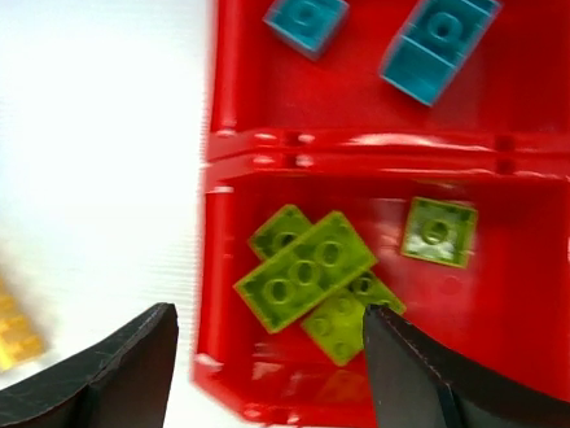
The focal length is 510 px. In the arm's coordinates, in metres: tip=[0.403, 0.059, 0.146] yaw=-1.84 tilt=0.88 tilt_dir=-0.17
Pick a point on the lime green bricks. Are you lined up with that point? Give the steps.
Lime green bricks: pixel (305, 274)
Spot straight below the gripper: (298, 288)
Gap right in the image: about 0.003 m
Gap up in the image: about 0.007 m
Image right, in the arm's axes = (cos(yaw), sin(yaw)) = (cos(-1.84), sin(-1.84)) = (-0.266, -0.964)
Image up, in the arm's axes = (-sin(yaw), cos(yaw)) = (0.964, -0.266)
Move = gap right * image right + gap up * image up = 0.003 * (-0.266, -0.964) + 0.007 * (0.964, -0.266) = (0.006, -0.005) m
Goal = tip + move = (0.403, 0.059) + (0.006, -0.005) = (0.409, 0.054) m
Length of the move = sqrt(0.006^2 + (-0.005)^2) = 0.008 m
Lined up (within 0.02 m)? 0.008 < 0.02, so yes
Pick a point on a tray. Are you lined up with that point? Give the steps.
Tray: pixel (402, 152)
Spot straight below the gripper: (298, 288)
Gap right in the image: about 0.048 m
Gap up in the image: about 0.060 m
Image right, in the arm's axes = (cos(yaw), sin(yaw)) = (cos(-1.84), sin(-1.84)) = (-0.266, -0.964)
Image up, in the arm's axes = (-sin(yaw), cos(yaw)) = (0.964, -0.266)
Move = gap right * image right + gap up * image up = 0.048 * (-0.266, -0.964) + 0.060 * (0.964, -0.266) = (0.045, -0.062) m
Goal = tip + move = (0.403, 0.059) + (0.045, -0.062) = (0.448, -0.003) m
Length of the move = sqrt(0.045^2 + (-0.062)^2) = 0.077 m
Lined up (within 0.02 m)? 0.077 >= 0.02, so no
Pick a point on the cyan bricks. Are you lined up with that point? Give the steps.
Cyan bricks: pixel (439, 20)
Spot straight below the gripper: (298, 288)
Gap right in the image: about 0.071 m
Gap up in the image: about 0.132 m
Image right, in the arm's axes = (cos(yaw), sin(yaw)) = (cos(-1.84), sin(-1.84)) = (-0.266, -0.964)
Image up, in the arm's axes = (-sin(yaw), cos(yaw)) = (0.964, -0.266)
Move = gap right * image right + gap up * image up = 0.071 * (-0.266, -0.964) + 0.132 * (0.964, -0.266) = (0.108, -0.104) m
Goal = tip + move = (0.403, 0.059) + (0.108, -0.104) = (0.511, -0.045) m
Length of the move = sqrt(0.108^2 + (-0.104)^2) = 0.150 m
Lined up (within 0.02 m)? 0.150 >= 0.02, so no
